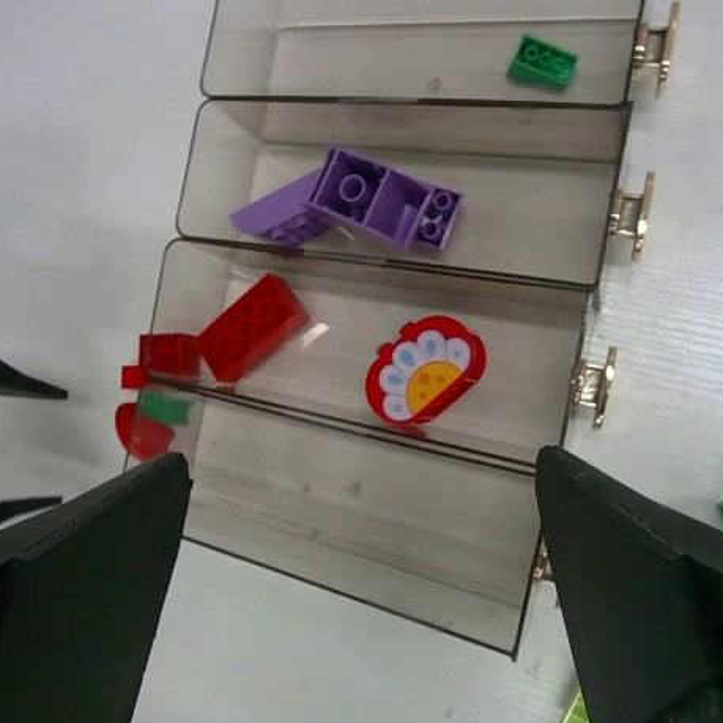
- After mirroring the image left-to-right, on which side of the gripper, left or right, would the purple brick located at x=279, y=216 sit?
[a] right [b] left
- [a] right
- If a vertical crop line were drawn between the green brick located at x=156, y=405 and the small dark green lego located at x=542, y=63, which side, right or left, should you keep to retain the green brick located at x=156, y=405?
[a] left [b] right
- [a] left
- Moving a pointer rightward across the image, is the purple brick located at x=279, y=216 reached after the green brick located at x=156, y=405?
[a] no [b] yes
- [b] yes
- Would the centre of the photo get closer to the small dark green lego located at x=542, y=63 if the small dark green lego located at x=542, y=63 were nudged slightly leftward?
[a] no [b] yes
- [b] yes
